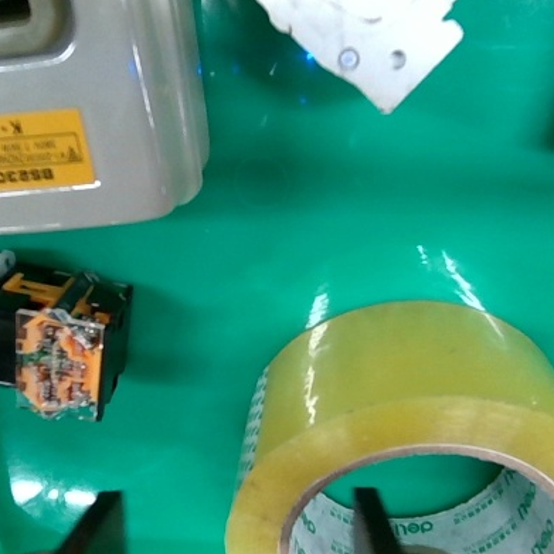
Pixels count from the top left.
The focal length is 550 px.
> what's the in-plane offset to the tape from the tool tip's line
Right by 4.3 centimetres, up by 4.6 centimetres
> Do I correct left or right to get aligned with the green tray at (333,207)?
Right
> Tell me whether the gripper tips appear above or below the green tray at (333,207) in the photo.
Below
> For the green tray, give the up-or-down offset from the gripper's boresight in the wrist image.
Up by 9.0 centimetres
